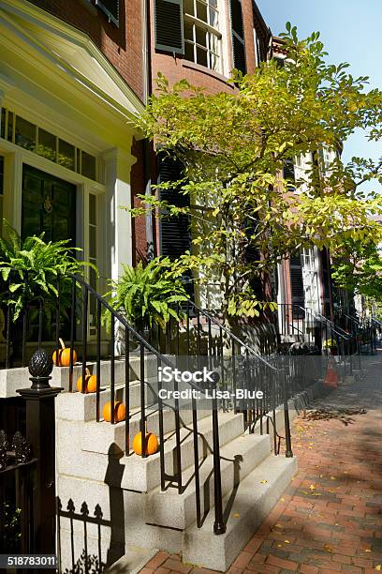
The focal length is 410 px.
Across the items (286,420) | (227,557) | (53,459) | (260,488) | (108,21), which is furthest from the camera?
(108,21)

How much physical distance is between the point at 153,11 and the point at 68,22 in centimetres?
304

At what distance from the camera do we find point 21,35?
4453 millimetres

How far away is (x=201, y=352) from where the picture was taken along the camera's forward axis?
21.6 ft

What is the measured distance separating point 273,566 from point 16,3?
19.7 ft

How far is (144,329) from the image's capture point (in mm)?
5062

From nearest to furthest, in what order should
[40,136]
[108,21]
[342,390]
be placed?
1. [40,136]
2. [108,21]
3. [342,390]

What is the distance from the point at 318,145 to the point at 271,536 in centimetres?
527

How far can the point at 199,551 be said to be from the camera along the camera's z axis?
2.80 meters

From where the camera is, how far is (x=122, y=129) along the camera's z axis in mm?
6500

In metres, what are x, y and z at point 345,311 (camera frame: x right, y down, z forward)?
(7.22, 1.16, 19.06)

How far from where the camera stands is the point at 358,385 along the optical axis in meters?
10.1

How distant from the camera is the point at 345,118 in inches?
231

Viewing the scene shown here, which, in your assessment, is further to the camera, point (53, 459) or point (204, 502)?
point (204, 502)

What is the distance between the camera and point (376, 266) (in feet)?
61.3

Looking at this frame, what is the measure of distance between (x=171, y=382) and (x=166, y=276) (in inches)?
54.2

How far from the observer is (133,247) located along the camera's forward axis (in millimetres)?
6840

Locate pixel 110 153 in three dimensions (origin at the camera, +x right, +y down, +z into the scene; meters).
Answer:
(-1.28, -2.11, 6.43)

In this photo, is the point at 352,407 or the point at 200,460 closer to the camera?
the point at 200,460

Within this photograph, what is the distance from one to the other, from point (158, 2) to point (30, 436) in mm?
8965

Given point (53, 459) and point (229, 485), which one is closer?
point (53, 459)

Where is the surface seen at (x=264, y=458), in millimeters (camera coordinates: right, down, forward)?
(808, 1878, 4469)

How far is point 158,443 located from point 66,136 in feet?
14.3
